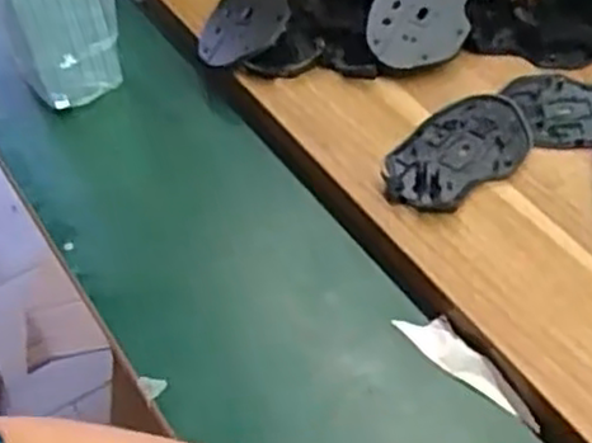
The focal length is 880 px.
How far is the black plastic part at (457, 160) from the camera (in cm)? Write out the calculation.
Edge pixels: (386, 197), (522, 113)
Physical span ≈ 10.9 cm
Span in the image = √((522 - 386)² + (197 - 113)²) = 160 px
Distance from the camera = focal length × physical span / span in the image = 880 × 10.9 / 160 = 60.0 cm
